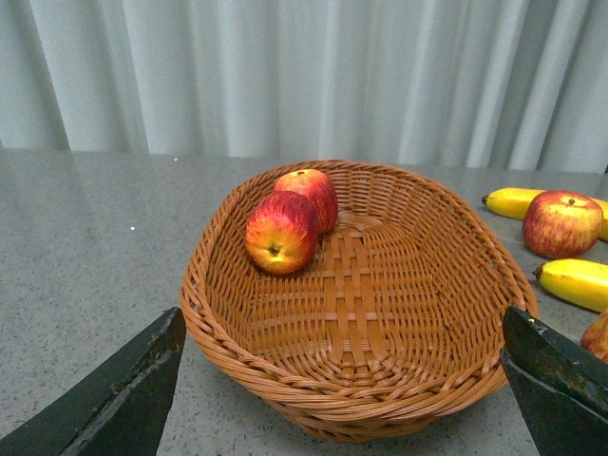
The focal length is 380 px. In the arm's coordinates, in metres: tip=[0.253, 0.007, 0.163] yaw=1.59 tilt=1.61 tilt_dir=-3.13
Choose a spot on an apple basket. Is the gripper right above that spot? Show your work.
Apple basket: at (361, 400)
Spot straight below the gripper: below the image
Gap right in the image ≈ 0.020 m
Gap up in the image ≈ 0.038 m
Image right, in the arm's axes = (cos(yaw), sin(yaw)) = (cos(1.59), sin(1.59)) = (-0.019, 1.000)
Image up, in the arm's axes = (-sin(yaw), cos(yaw)) = (-1.000, -0.019)
Move = gap right × image right + gap up × image up = 0.020 × (-0.019, 1.000) + 0.038 × (-1.000, -0.019) = (-0.038, 0.019) m
Goal = tip + move = (0.253, 0.007) + (-0.038, 0.019) = (0.215, 0.026) m
Length of the move = √((-0.038)² + 0.019²) = 0.042 m
Lined up (within 0.02 m)? 0.042 ≥ 0.02, so no
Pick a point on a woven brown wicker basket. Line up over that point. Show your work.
Woven brown wicker basket: at (351, 418)
Spot straight below the gripper: below the image
Gap right in the image ≈ 0.015 m
Gap up in the image ≈ 0.031 m
Image right, in the arm's axes = (cos(yaw), sin(yaw)) = (cos(1.59), sin(1.59)) = (-0.019, 1.000)
Image up, in the arm's axes = (-sin(yaw), cos(yaw)) = (-1.000, -0.019)
Move = gap right × image right + gap up × image up = 0.015 × (-0.019, 1.000) + 0.031 × (-1.000, -0.019) = (-0.031, 0.014) m
Goal = tip + move = (0.253, 0.007) + (-0.031, 0.014) = (0.222, 0.021) m
Length of the move = √((-0.031)² + 0.014²) = 0.034 m
Lined up before the move (within 0.02 m)? 0.034 ≥ 0.02, so no
